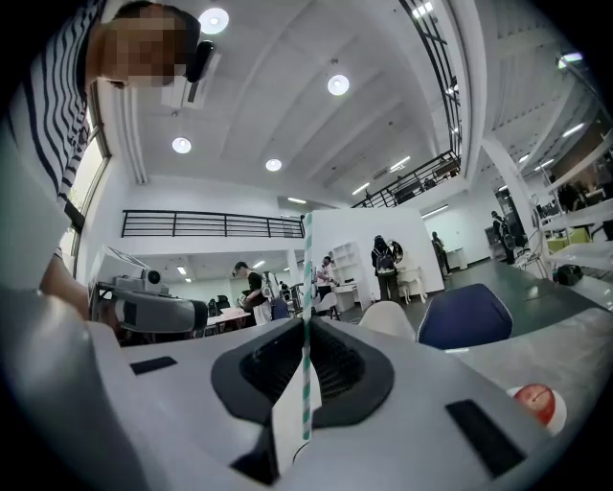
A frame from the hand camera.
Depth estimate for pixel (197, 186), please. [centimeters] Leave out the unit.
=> 387.9
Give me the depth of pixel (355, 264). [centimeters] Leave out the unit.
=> 395.6
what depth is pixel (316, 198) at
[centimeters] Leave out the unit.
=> 644.8
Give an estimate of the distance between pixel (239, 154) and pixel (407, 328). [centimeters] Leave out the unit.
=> 605.0
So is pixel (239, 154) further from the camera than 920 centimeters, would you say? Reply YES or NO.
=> NO
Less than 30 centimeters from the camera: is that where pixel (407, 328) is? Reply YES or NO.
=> NO
